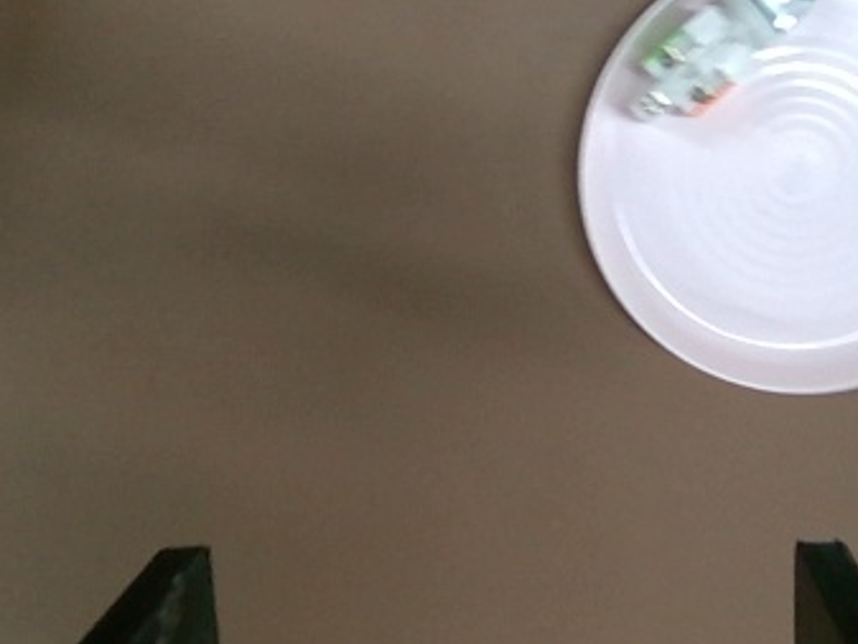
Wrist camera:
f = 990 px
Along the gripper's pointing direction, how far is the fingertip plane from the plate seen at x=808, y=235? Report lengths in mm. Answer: roughly 255 millimeters
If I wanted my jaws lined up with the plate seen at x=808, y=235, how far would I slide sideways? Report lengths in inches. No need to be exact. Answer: 5 inches to the right
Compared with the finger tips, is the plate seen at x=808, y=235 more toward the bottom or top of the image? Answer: top
